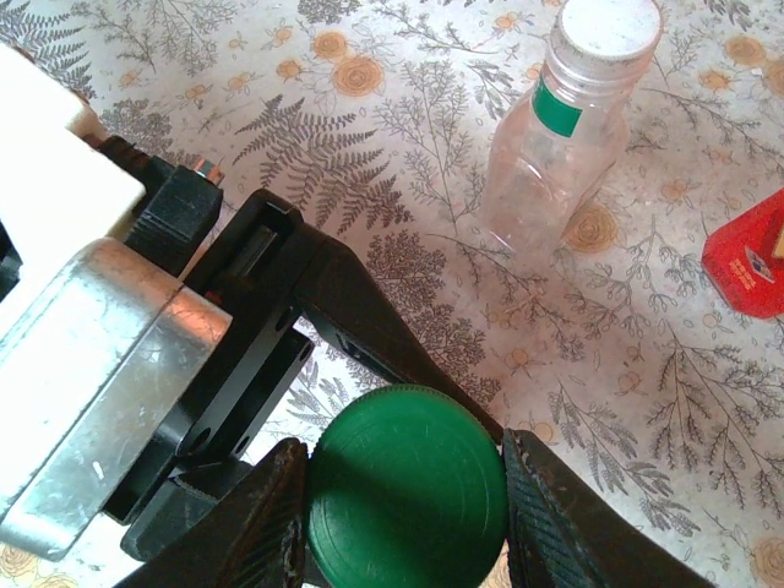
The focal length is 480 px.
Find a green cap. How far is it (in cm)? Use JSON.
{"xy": [407, 483], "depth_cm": 8.8}
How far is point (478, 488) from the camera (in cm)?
8.7
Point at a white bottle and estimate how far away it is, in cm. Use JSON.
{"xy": [559, 140], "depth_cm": 22.1}
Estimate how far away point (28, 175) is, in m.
0.072
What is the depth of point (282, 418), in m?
0.298
